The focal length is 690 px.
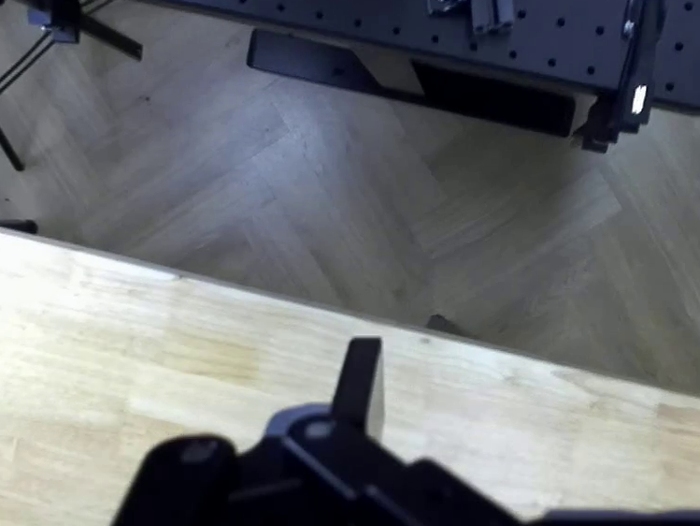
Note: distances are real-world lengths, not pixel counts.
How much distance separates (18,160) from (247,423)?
0.978 m

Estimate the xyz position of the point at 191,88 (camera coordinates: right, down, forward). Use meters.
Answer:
(-0.293, -0.327, 1.353)

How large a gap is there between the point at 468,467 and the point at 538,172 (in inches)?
29.94

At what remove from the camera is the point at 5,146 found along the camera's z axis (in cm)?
135.5

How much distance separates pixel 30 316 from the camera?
2.232 ft

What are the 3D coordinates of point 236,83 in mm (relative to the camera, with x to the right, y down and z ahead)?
(-207, -335, 1337)

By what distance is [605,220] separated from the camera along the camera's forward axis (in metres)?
1.231

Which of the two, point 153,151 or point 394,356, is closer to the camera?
point 394,356

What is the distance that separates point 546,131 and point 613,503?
0.773m

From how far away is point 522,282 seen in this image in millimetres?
1266

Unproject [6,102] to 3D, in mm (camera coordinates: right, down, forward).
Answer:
(-648, -305, 1421)

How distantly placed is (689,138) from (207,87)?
900 millimetres

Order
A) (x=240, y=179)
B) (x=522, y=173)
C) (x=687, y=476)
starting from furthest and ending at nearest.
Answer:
1. (x=240, y=179)
2. (x=522, y=173)
3. (x=687, y=476)

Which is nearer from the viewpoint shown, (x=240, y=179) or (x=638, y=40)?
(x=638, y=40)

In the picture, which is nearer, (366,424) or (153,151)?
(366,424)

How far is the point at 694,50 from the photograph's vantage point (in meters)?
0.518

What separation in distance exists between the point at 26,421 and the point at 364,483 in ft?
2.231

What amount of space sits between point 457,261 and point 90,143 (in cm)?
73.7

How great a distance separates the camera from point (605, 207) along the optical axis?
122.9 cm

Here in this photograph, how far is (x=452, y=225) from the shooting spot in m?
1.281

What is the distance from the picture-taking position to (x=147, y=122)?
4.506ft

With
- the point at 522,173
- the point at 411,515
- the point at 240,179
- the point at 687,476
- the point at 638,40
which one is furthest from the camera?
the point at 240,179

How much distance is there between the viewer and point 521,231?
4.133 feet
